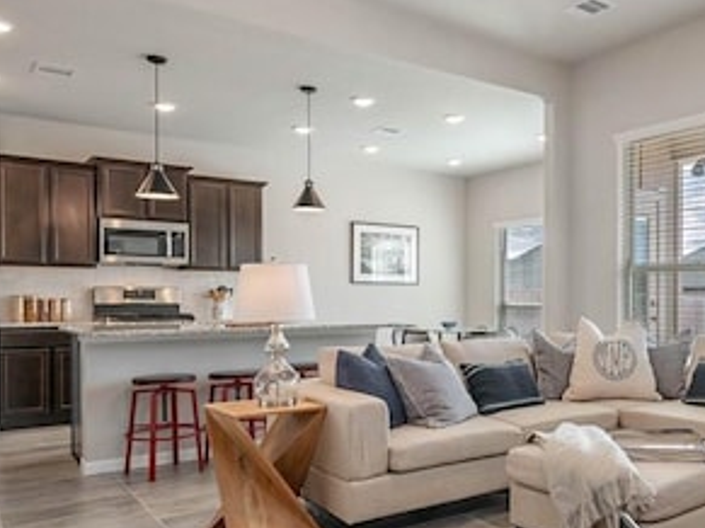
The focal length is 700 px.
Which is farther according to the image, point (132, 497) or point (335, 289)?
point (335, 289)

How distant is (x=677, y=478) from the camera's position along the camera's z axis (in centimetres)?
254

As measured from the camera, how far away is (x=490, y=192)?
977 cm

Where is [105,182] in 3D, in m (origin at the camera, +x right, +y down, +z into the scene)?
(-2.38, -0.78, 7.84)

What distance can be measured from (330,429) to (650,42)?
3913mm

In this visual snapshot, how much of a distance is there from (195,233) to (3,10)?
3455mm

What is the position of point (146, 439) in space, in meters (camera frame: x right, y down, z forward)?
(-1.36, 1.22, 5.14)

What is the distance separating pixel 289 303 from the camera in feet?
11.7

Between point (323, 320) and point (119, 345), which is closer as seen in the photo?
point (119, 345)

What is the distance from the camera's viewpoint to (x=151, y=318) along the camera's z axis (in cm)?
808

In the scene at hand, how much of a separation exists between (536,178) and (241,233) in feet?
12.2

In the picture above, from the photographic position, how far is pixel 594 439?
270 centimetres

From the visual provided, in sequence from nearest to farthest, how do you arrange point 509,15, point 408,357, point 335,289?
point 408,357 < point 509,15 < point 335,289

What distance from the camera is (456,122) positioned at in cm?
712

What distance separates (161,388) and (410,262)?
208 inches

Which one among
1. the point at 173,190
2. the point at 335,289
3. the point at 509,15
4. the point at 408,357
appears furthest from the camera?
the point at 335,289

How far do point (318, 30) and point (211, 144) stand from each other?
398 cm

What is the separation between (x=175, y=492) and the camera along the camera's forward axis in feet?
14.7

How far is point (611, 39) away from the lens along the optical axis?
533 centimetres

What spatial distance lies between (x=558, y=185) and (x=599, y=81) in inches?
36.4

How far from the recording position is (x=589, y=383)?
4.26 m

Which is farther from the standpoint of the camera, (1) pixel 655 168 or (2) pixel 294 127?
(2) pixel 294 127
